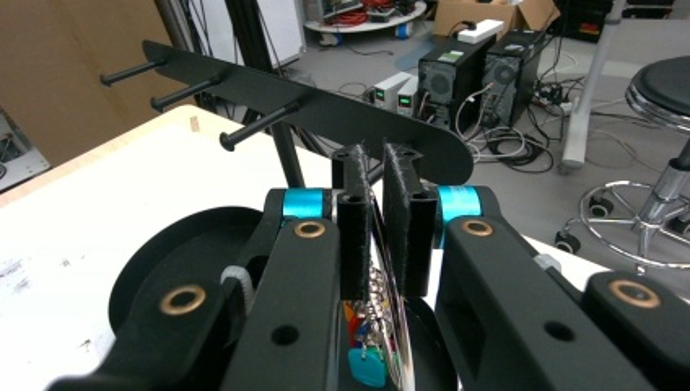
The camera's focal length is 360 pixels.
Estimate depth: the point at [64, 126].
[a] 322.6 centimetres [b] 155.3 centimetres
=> b
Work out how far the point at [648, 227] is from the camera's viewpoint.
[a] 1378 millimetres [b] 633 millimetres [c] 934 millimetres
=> c
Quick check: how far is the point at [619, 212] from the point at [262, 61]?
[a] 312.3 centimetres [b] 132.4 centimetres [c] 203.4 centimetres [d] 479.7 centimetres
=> b
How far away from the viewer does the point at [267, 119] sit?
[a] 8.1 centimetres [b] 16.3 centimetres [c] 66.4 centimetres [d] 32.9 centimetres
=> b
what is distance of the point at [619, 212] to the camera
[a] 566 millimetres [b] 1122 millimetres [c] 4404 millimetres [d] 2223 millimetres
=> b
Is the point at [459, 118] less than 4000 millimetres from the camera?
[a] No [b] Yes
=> b
